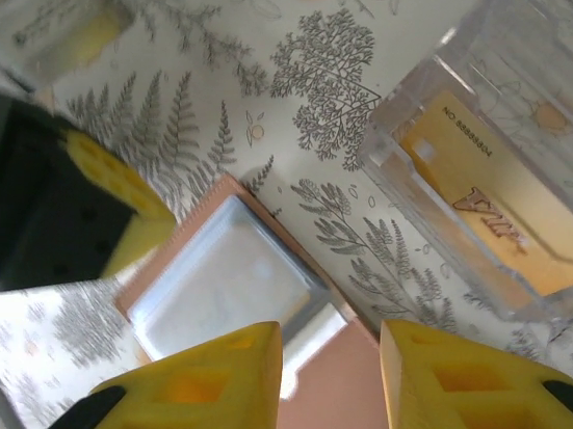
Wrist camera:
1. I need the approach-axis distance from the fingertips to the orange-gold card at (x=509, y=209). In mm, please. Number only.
62
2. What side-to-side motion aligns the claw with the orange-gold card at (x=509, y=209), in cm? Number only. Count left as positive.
-6.7
